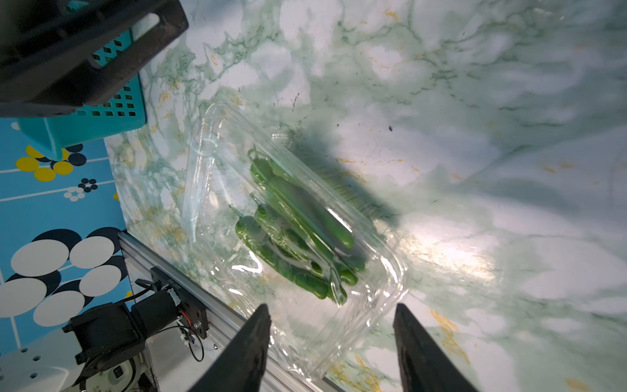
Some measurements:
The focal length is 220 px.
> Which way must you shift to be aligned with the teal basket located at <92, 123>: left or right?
Left.
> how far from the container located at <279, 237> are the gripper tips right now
Around 8.6 cm.
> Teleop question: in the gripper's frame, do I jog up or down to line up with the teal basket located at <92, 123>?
Up.
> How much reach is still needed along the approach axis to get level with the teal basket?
Around 22.2 cm.
